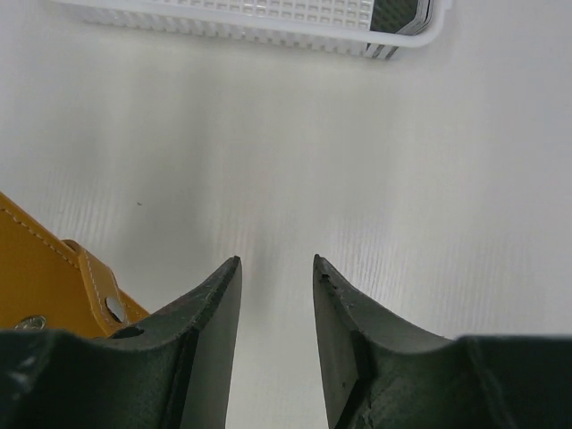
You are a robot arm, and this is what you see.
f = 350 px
Give the lateral move that would center the gripper on the long white slotted tray at pixel <223, 20>. [inches] left: 1.4
gripper pushed 4 in where it points... still short of the long white slotted tray at pixel <223, 20>? Answer yes or no. yes
